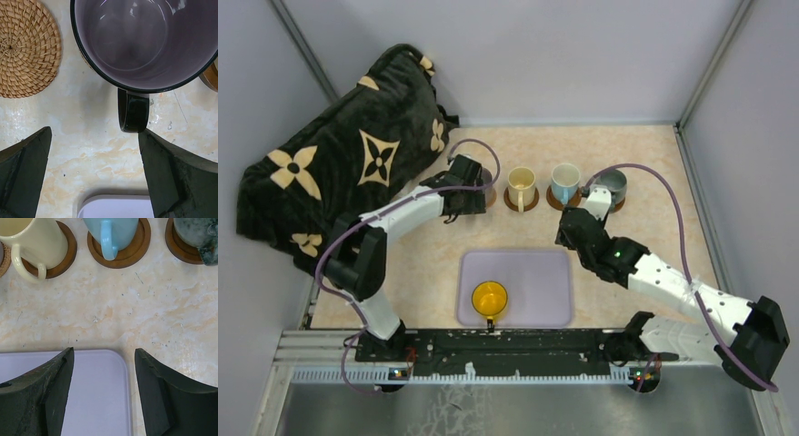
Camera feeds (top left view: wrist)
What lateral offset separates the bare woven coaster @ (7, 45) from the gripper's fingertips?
8.9 cm left, approximately.
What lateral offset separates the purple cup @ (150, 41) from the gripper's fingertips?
5.0 cm right, approximately.
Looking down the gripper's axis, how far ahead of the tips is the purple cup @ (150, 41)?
7.1 cm in the pointing direction.
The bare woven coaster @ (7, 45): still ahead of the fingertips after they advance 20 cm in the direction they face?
nope
